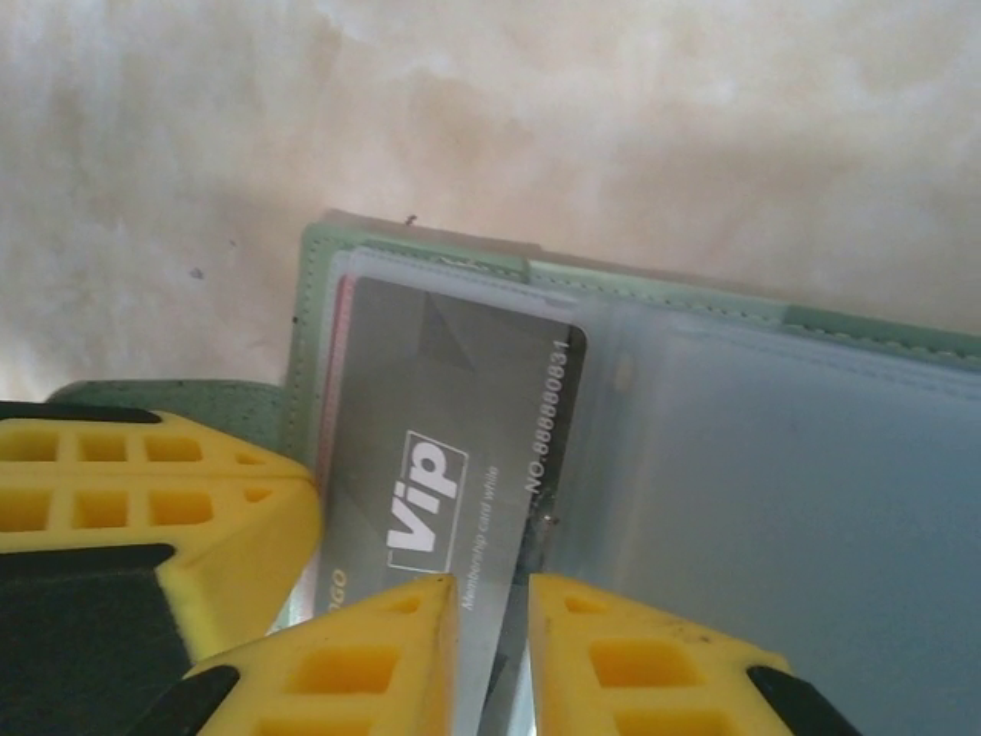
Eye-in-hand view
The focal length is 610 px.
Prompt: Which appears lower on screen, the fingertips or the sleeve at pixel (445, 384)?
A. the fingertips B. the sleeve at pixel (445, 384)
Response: A

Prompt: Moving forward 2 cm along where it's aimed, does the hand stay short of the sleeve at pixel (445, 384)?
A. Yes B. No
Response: A

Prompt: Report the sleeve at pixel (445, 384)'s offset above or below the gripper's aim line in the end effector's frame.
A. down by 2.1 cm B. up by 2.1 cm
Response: B

